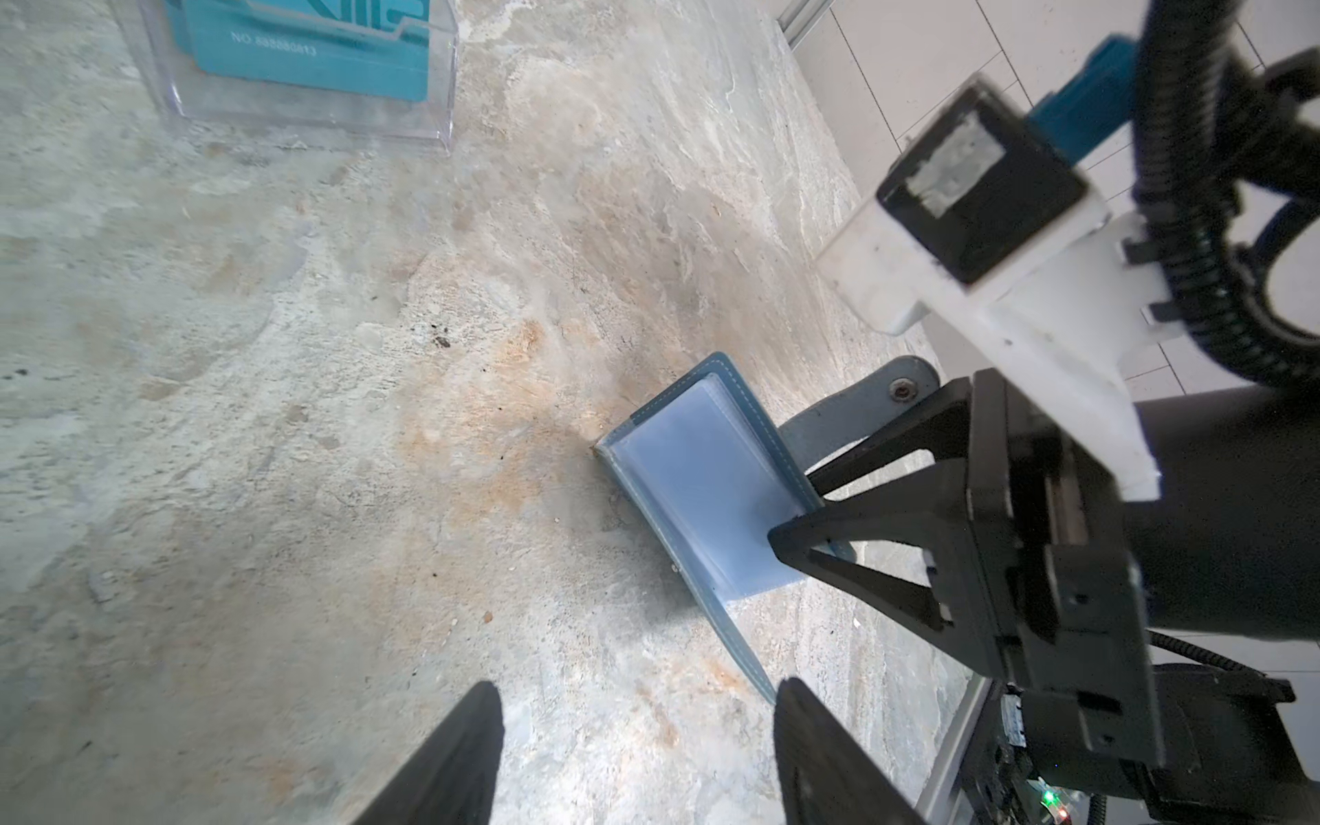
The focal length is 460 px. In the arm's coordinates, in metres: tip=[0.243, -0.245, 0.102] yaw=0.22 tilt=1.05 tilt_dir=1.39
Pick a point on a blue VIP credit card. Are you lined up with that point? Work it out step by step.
Blue VIP credit card: pixel (327, 44)
Going straight down, the gripper lands at: (478, 698)
Error right in the picture ≈ -0.104 m
Error up in the picture ≈ 0.224 m
Picture right, in the arm's axes = (cos(yaw), sin(yaw)) = (cos(0.22), sin(0.22)) = (0.976, 0.218)
Picture up, in the arm's axes = (-sin(yaw), cos(yaw)) = (-0.218, 0.976)
Move = error right × picture right + error up × picture up = -0.104 × (0.976, 0.218) + 0.224 × (-0.218, 0.976) = (-0.150, 0.196) m
Target = tip + move = (0.243, -0.245) + (-0.150, 0.196) = (0.093, -0.049) m
Length of the move = √((-0.150)² + 0.196²) = 0.247 m
Lined up (within 0.02 m)? 0.247 ≥ 0.02, so no
